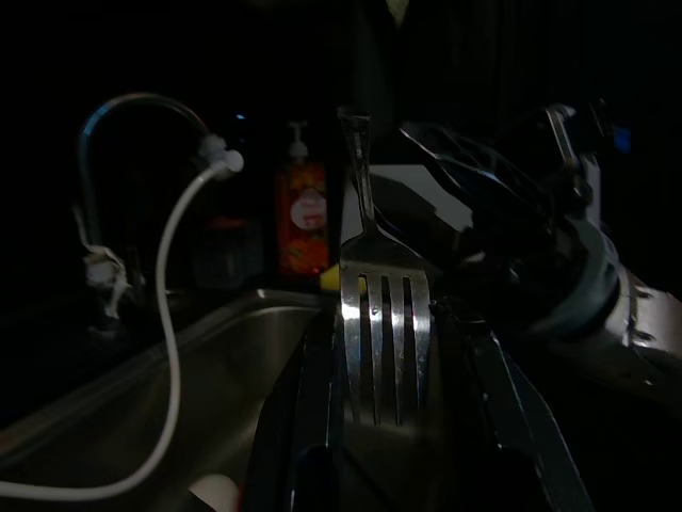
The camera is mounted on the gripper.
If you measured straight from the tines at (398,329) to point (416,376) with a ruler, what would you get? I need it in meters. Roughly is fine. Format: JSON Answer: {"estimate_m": 0.01}
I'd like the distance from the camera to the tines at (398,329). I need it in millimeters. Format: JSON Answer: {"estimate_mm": 100}
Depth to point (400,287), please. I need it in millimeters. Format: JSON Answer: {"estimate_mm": 104}
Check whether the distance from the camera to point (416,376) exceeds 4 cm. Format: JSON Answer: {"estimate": true}
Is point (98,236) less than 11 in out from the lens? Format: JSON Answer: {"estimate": false}
